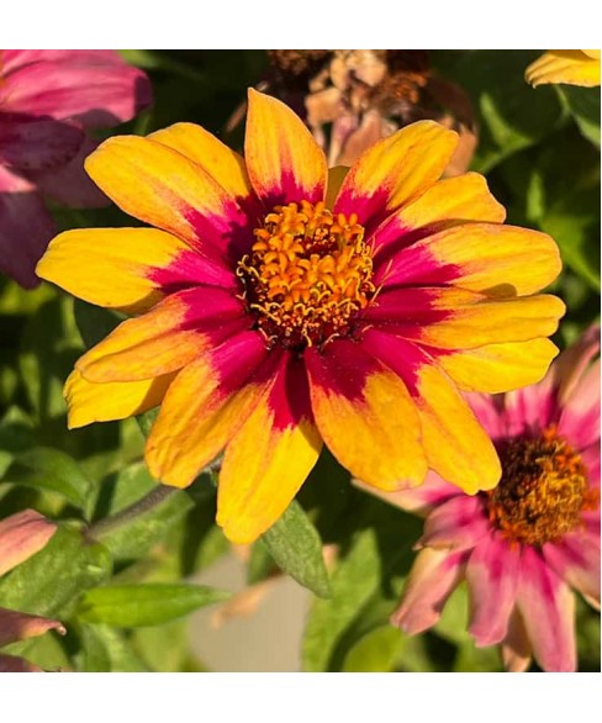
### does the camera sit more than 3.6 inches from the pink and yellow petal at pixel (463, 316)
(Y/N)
Y

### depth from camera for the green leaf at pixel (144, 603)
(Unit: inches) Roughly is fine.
roughly 9 inches

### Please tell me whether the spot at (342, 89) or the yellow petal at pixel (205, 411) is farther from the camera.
the spot at (342, 89)

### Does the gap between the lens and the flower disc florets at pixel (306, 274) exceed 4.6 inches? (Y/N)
Y

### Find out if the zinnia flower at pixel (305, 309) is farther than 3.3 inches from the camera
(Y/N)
Y

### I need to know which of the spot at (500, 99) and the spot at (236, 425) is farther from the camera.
the spot at (500, 99)

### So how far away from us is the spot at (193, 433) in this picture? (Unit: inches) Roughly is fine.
roughly 7 inches

